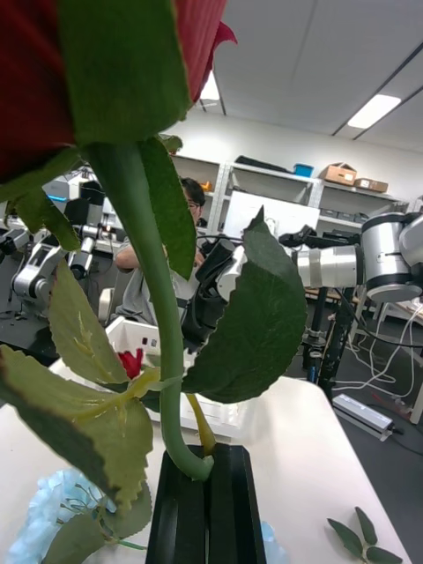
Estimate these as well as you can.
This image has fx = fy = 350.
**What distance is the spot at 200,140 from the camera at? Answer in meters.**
The depth is 5.56 m.

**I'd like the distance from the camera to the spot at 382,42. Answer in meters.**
That's 2.82 m.

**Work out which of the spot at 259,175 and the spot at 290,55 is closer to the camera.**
Looks like the spot at 290,55.

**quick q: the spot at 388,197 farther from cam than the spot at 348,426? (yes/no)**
yes

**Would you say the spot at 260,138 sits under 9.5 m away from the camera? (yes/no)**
yes

